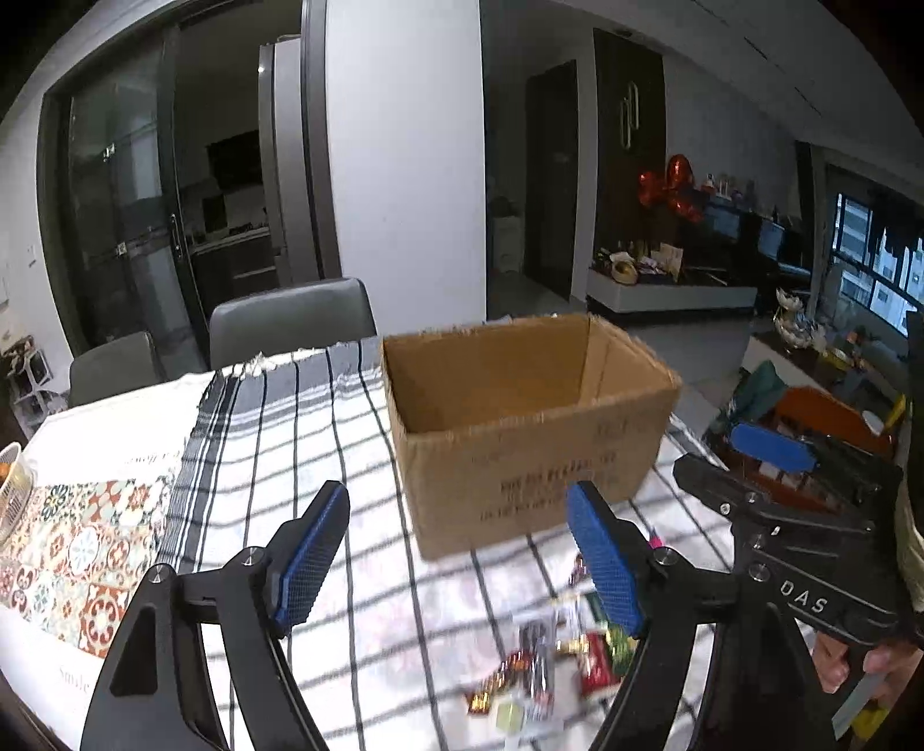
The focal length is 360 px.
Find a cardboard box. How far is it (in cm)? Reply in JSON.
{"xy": [572, 387], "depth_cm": 41.3}
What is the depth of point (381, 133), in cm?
102.6
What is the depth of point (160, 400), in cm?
52.7
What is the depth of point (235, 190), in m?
2.543
